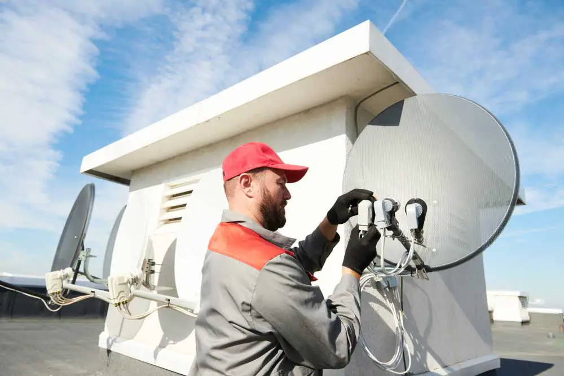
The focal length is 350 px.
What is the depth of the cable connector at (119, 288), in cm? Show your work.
Edge pixels: (119, 275), (119, 305)
Actual span ≈ 26.2 cm
Apparent span = 305 - 275 = 30 px
Distance = focal length × actual span / apparent span = 350 × 26.2 / 30 = 305.7 cm
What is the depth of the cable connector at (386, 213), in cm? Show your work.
Edge pixels: (386, 198), (386, 228)
Actual span ≈ 13.1 cm
Apparent span = 228 - 198 = 30 px
Distance = focal length × actual span / apparent span = 350 × 13.1 / 30 = 152.8 cm
